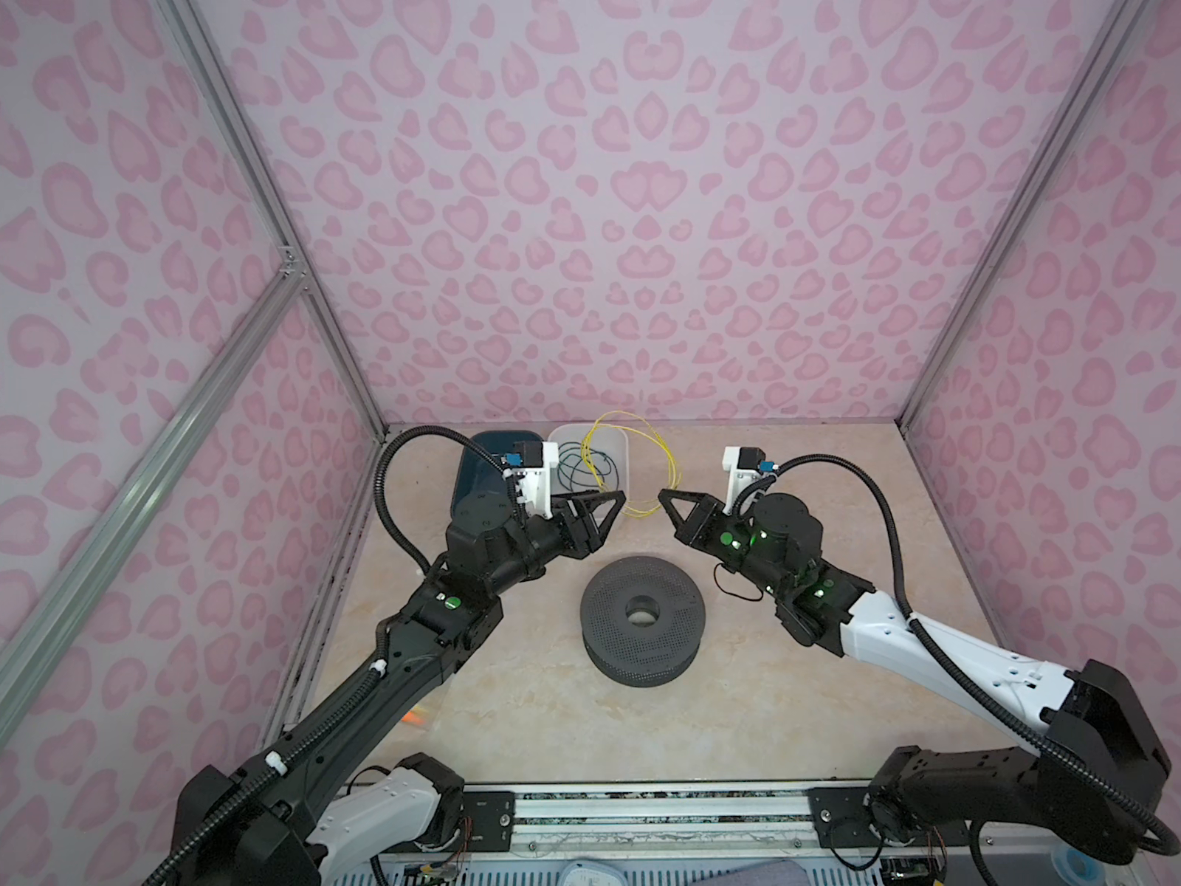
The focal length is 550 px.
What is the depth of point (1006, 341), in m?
0.96
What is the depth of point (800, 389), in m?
1.21
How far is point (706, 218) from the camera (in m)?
0.93
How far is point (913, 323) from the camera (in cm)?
108.0
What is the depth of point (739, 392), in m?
1.21
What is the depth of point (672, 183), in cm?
88.9
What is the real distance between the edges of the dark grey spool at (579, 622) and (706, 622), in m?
0.20
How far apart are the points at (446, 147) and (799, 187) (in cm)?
55.7
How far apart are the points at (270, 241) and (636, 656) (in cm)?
88.2
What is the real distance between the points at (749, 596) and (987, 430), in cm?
66.1
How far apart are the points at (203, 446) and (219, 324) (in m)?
0.20
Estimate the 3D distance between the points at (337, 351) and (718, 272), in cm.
73.8
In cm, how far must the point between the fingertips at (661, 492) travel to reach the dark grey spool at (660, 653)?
25.6
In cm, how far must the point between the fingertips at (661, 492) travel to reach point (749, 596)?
17.8
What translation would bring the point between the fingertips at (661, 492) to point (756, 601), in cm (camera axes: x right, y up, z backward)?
11.1, -13.2, 7.2
